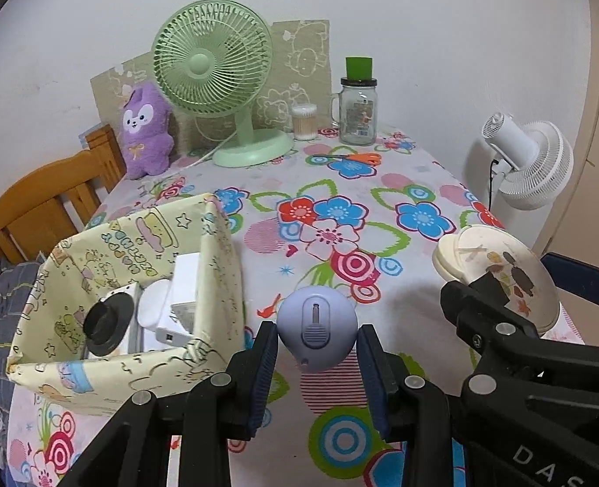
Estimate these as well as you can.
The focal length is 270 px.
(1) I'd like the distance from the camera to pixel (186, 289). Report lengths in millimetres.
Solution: 169
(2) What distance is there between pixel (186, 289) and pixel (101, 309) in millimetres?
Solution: 122
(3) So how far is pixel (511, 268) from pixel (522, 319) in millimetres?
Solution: 56
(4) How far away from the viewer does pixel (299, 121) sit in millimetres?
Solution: 546
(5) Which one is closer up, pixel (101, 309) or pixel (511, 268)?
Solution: pixel (511, 268)
